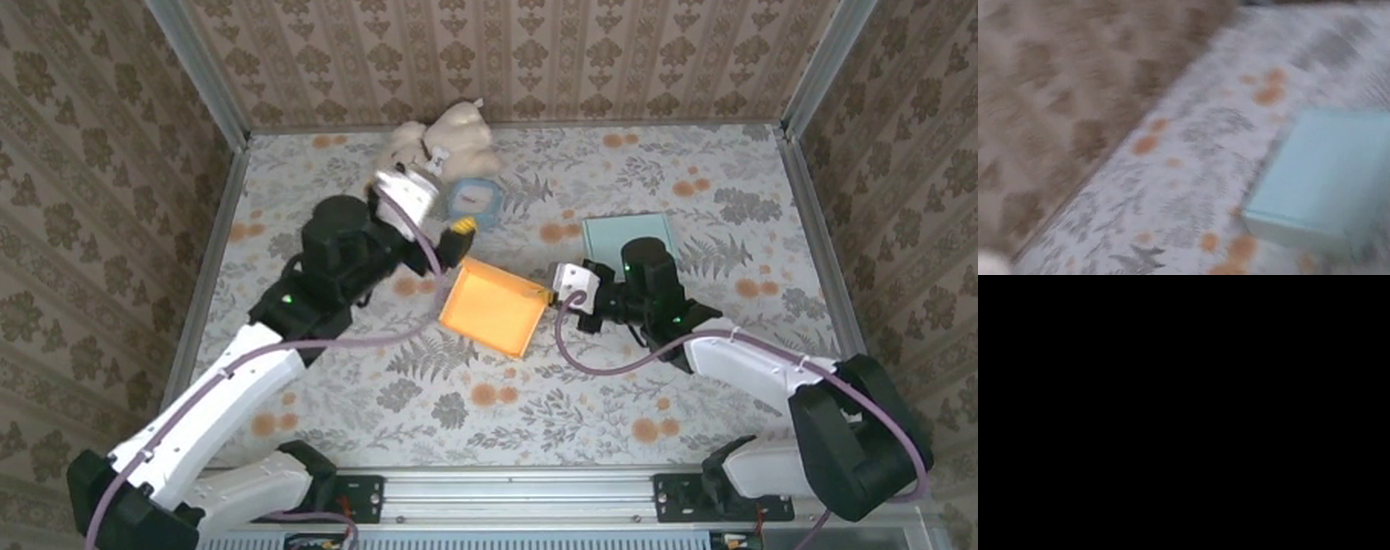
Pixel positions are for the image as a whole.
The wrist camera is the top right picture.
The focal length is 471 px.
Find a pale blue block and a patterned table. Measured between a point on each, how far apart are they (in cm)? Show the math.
Pale blue block: pixel (1327, 181), depth ~ 43.4 cm
Patterned table: pixel (1182, 192), depth ~ 56.4 cm
Gap across the image ~ 13.2 cm
Depth gap = 56.4 - 43.4 = 13.0 cm
Straight-line distance = sqrt(gap across the image**2 + depth gap**2) = sqrt(13.2**2 + 13.0**2) = 18.5 cm
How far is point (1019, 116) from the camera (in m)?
0.597
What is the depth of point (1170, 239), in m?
0.519
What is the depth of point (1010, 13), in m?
0.561
